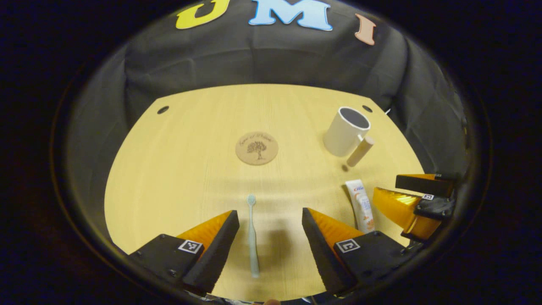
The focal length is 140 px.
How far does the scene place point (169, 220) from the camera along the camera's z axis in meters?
0.175

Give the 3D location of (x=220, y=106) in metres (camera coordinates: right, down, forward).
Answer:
(-0.177, -0.200, 0.412)

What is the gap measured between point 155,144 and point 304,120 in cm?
46.0

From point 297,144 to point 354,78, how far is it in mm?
646

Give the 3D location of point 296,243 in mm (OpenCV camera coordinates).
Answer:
(40, 160, 179)

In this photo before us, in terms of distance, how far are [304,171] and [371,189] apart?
174 mm

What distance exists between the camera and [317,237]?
8.9 centimetres

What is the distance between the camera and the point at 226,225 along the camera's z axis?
0.109 meters

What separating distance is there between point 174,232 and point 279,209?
20.7 cm

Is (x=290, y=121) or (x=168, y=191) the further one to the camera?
(x=290, y=121)

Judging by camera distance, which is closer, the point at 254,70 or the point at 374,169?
the point at 374,169

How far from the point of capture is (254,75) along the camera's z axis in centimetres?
56.7

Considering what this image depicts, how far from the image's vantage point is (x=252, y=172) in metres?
0.259

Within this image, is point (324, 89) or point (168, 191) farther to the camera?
point (324, 89)

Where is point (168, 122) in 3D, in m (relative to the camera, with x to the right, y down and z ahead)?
(-0.360, -0.139, 0.356)

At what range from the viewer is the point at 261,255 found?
16.3cm

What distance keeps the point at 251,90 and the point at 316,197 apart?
51.7 cm

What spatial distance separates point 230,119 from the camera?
36.6cm

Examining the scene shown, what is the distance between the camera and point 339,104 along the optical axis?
483mm

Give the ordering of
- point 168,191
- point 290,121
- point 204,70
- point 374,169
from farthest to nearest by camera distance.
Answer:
1. point 204,70
2. point 290,121
3. point 374,169
4. point 168,191

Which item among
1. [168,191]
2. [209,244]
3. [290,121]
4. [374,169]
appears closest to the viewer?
[209,244]

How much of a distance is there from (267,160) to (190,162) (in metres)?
0.171

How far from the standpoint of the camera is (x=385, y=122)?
0.455 m
